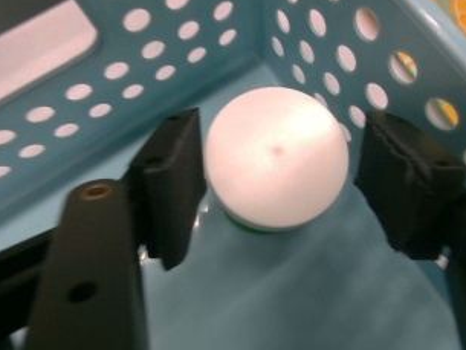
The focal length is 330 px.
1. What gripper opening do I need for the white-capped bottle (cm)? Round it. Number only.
4
